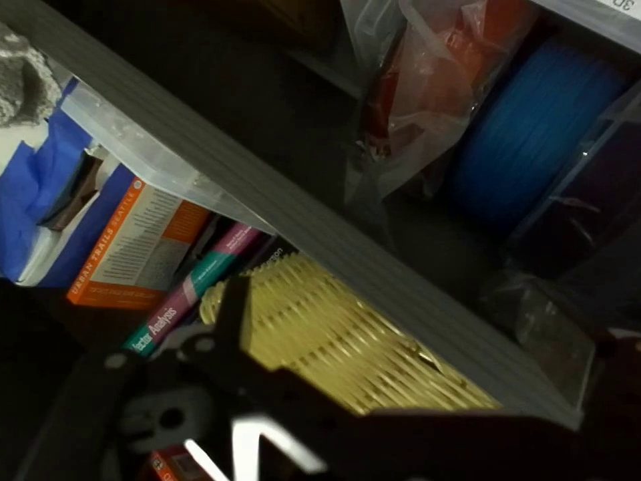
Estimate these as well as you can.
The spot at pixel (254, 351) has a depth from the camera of 232 millimetres.
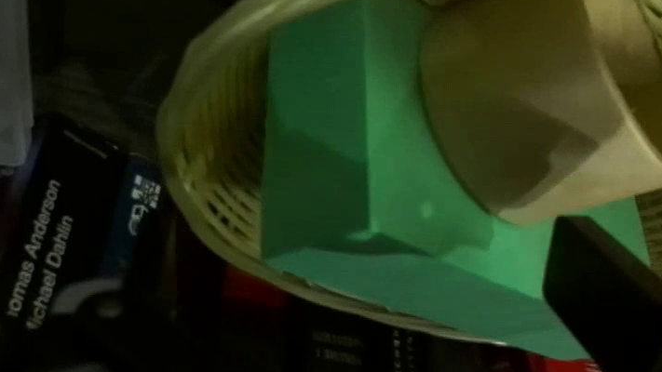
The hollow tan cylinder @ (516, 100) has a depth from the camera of 164 millimetres.
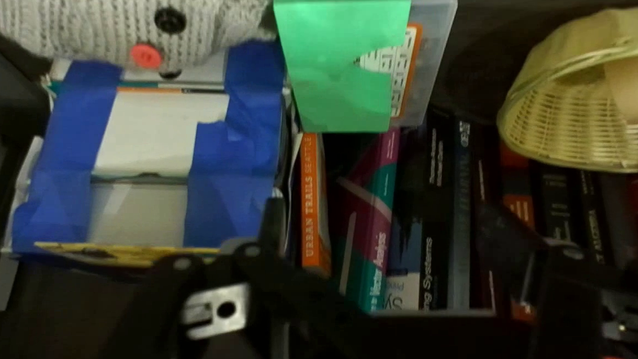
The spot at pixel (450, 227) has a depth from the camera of 379 millimetres.
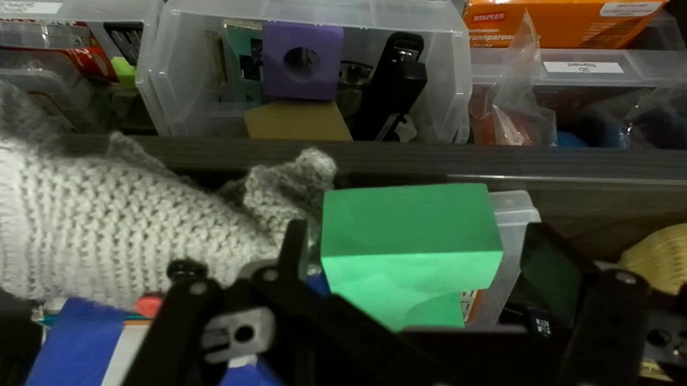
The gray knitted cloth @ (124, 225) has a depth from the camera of 166 millimetres.
